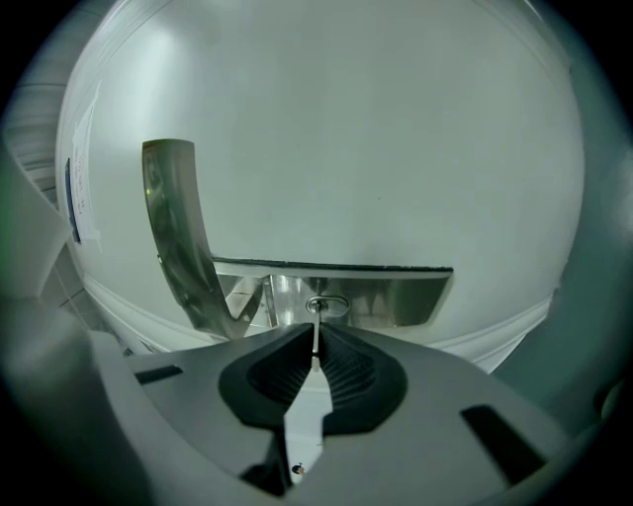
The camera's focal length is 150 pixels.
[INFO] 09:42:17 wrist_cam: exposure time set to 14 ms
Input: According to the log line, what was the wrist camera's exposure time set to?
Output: 14 ms
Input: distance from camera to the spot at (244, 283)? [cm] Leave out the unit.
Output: 12.3
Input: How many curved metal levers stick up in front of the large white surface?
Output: Just one
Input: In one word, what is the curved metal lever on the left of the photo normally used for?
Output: Opening
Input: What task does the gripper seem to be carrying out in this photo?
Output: Using a key in a door lock
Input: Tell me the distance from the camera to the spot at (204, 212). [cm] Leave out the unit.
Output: 11.5
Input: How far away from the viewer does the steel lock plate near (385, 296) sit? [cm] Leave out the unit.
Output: 13.2
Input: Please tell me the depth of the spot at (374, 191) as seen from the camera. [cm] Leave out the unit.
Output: 10.4
